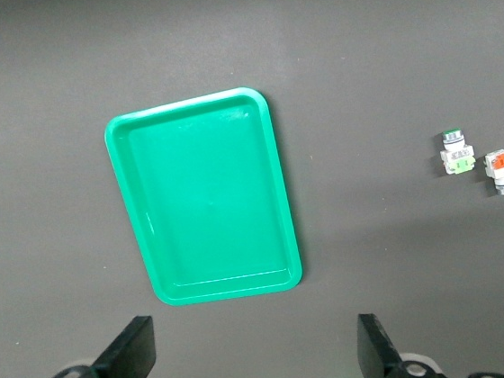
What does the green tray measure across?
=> 26 cm.
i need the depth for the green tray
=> 57 cm.
